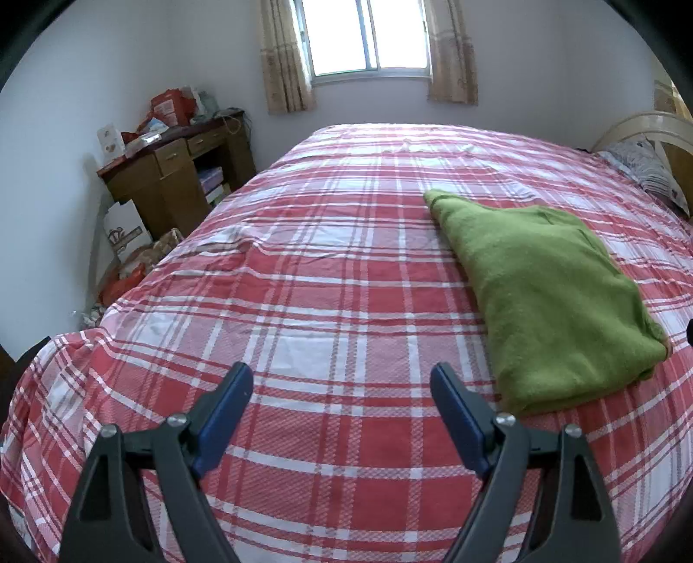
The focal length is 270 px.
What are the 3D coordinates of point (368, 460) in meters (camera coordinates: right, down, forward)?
(0.018, 0.099, 0.136)

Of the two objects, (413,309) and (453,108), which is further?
(453,108)

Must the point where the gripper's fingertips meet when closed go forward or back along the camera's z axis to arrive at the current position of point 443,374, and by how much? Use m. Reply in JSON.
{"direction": "back", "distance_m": 0.029}

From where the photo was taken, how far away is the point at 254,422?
6.22 inches

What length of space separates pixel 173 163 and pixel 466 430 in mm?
1702

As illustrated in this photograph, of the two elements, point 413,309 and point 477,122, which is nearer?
point 413,309

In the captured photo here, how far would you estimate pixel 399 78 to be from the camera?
1495 mm

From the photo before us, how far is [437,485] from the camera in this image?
117mm

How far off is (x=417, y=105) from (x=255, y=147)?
142.0 centimetres

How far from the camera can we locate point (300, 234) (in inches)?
12.65

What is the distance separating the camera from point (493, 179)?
1.411ft

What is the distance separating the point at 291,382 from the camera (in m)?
0.18

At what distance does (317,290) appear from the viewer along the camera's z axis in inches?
9.68

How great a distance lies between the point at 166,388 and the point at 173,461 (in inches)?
6.46

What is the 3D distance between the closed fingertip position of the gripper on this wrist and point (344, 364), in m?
0.06

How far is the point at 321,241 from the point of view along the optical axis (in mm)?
308

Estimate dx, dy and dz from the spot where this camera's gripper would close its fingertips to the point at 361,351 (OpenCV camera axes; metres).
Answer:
(0.017, 0.007, 0.065)

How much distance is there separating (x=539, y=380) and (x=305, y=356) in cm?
16.2

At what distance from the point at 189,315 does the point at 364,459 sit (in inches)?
8.10

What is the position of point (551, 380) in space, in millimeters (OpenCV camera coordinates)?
(127, 51, 114)

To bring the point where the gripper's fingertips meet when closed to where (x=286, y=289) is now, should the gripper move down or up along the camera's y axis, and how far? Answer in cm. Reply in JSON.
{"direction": "up", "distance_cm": 4.0}

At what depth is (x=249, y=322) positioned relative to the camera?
0.728 feet

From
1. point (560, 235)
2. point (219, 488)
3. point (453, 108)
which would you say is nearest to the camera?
point (219, 488)

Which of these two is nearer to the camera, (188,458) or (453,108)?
(188,458)

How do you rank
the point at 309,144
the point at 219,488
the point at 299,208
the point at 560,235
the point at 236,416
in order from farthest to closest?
the point at 309,144
the point at 299,208
the point at 560,235
the point at 219,488
the point at 236,416

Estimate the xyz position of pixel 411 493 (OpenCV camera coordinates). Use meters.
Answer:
(0.042, 0.114, 0.117)

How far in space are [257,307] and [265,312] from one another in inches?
0.44
